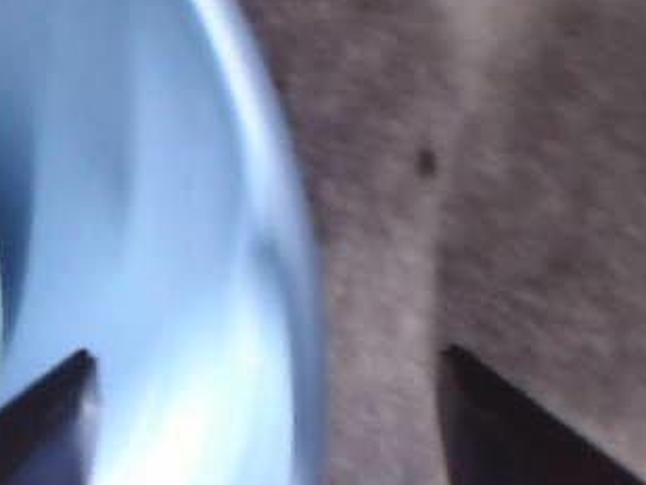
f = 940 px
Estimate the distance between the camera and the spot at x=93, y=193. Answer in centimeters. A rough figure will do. About 15cm from the camera.
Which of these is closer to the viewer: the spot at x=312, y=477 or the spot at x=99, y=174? Should be the spot at x=312, y=477.
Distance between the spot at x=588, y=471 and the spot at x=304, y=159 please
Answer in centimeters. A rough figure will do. About 6cm, straight-line.
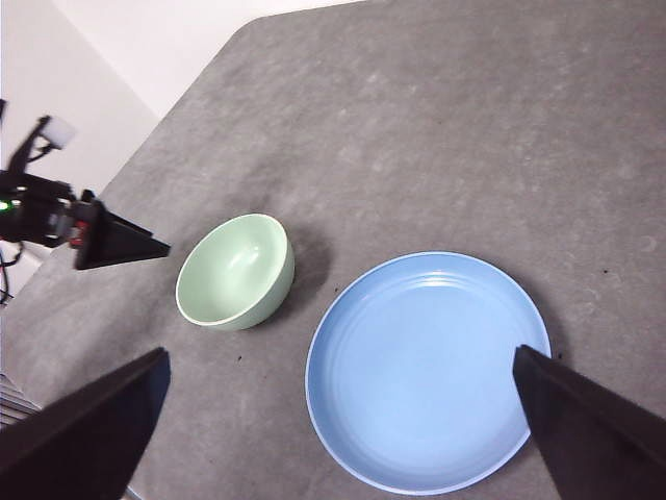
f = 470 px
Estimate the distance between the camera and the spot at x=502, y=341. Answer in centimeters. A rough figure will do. About 38cm from the camera.
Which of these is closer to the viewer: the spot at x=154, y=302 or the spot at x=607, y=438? Should be the spot at x=607, y=438.
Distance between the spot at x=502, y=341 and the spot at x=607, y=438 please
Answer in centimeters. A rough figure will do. About 31cm, straight-line.
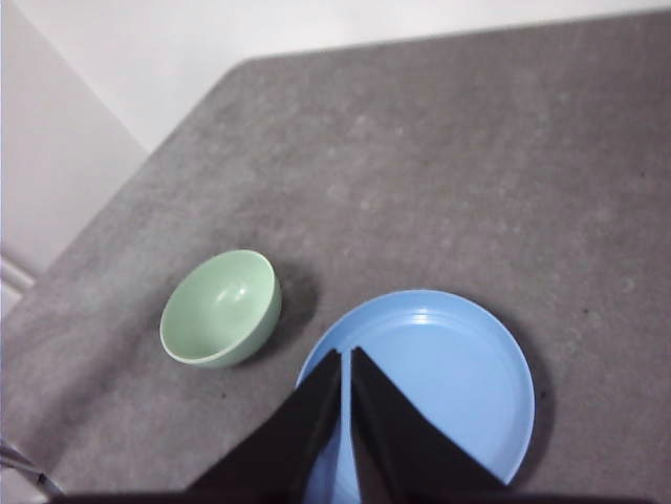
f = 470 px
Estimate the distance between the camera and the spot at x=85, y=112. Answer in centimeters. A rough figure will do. About 130cm from the camera.
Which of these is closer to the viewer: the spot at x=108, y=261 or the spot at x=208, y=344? Should be the spot at x=208, y=344.
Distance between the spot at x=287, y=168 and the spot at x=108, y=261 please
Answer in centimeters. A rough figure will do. About 31cm, straight-line.
